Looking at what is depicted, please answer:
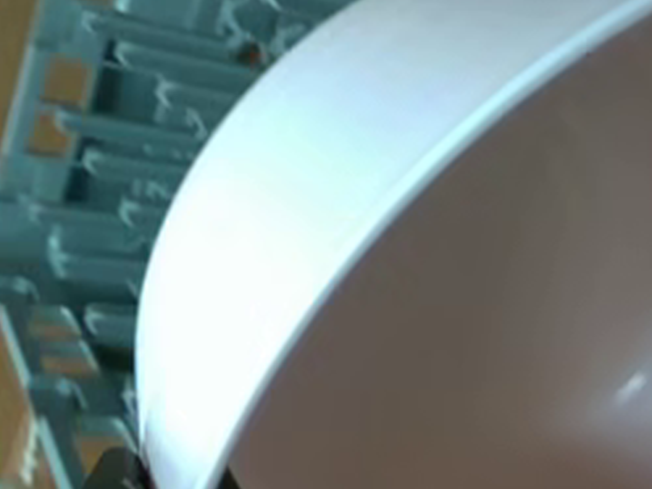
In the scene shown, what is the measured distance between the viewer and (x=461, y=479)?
0.533 feet

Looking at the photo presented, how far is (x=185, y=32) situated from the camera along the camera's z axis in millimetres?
442

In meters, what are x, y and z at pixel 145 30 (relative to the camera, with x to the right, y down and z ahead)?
(-0.095, -0.113, 0.438)

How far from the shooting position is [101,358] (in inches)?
16.81

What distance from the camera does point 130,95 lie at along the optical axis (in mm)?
479

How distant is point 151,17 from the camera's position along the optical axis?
0.455m

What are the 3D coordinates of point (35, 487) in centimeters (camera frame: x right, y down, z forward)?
(-23.4, 19.6, 67.0)

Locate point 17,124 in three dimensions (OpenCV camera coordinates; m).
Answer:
(-0.174, -0.067, 0.460)

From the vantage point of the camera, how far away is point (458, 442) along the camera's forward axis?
6.40 inches

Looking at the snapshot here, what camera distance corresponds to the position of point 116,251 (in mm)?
479

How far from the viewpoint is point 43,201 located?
48.0 centimetres

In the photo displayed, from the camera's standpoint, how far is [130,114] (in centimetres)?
48.0
